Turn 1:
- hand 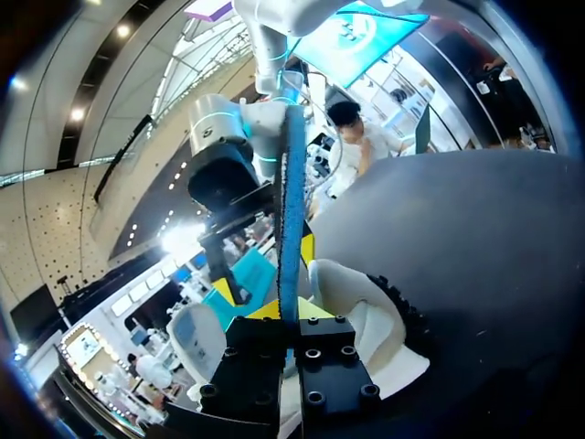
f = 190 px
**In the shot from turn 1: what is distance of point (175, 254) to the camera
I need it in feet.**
17.6 ft

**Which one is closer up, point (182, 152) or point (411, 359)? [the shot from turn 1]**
Point (411, 359)

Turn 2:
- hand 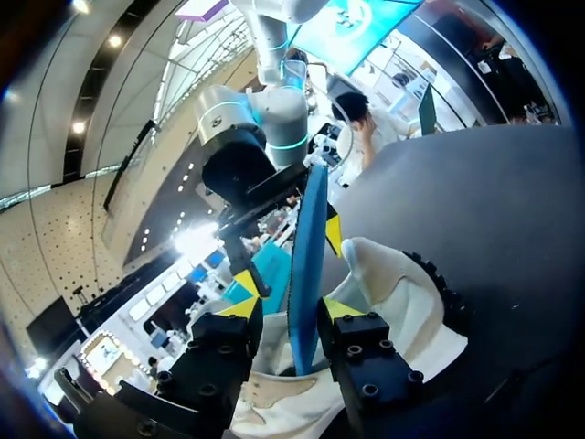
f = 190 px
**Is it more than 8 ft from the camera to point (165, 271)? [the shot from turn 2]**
Yep

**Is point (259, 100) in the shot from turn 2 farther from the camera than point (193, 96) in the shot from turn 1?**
Nope

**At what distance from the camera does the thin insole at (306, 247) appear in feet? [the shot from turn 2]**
0.3 ft

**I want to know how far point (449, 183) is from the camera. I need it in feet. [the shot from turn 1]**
0.8 ft

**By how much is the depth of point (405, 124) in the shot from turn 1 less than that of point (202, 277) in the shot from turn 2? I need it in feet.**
9.3 ft

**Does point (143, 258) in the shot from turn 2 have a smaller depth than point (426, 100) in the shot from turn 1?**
Nope

